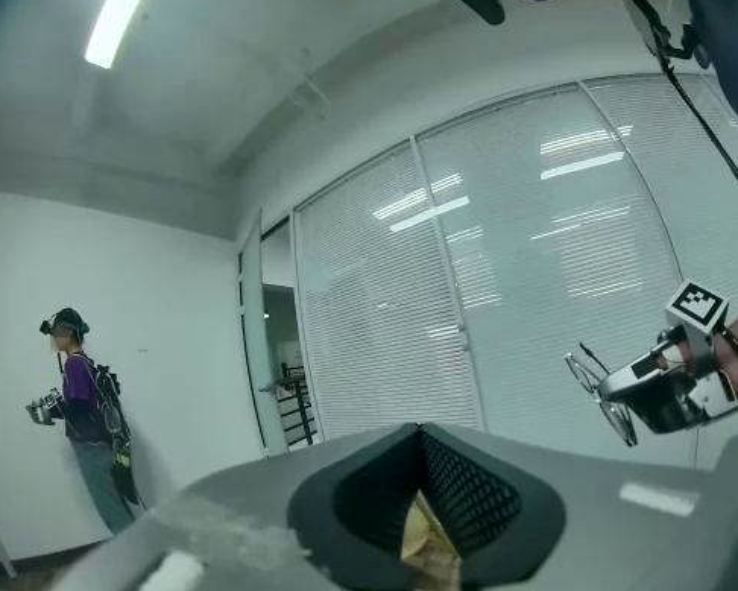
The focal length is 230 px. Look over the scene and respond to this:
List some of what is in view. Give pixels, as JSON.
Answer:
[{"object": "glasses", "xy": [591, 385]}]

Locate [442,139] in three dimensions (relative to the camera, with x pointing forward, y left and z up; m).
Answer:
(1.192, -0.417, 0.962)

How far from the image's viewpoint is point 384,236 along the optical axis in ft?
4.54

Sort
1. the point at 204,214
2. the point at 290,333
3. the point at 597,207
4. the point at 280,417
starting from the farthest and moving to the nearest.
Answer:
the point at 290,333, the point at 204,214, the point at 280,417, the point at 597,207

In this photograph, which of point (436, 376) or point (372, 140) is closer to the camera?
point (436, 376)

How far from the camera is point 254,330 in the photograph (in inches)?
73.57

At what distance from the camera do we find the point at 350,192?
158.5 cm

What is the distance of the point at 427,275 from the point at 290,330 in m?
2.97

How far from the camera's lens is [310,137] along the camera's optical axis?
1887 mm

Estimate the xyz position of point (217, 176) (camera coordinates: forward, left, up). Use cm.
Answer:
(244.7, 187.6, 142.6)

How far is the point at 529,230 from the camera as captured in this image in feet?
3.01

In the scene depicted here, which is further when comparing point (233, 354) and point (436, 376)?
point (233, 354)

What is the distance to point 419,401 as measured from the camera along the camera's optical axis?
117.1cm

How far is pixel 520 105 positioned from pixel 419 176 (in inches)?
29.49

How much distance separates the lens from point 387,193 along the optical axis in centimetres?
139.7

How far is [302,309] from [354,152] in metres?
1.22

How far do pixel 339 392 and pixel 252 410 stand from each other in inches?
51.53

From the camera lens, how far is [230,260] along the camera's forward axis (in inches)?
93.17
